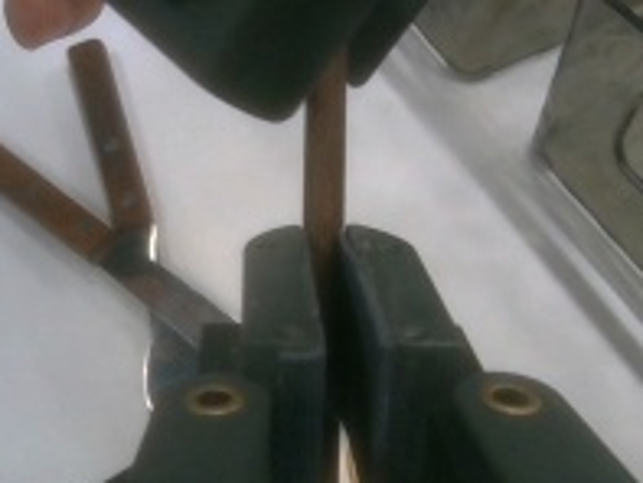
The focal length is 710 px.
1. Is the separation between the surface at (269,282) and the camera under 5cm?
no
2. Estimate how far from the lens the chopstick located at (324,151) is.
about 9.0cm
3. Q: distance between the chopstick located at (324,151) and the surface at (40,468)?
about 16.5cm
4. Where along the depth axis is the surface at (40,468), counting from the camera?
about 20.7cm
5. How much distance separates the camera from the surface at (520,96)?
about 27.8cm
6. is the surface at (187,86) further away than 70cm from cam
no
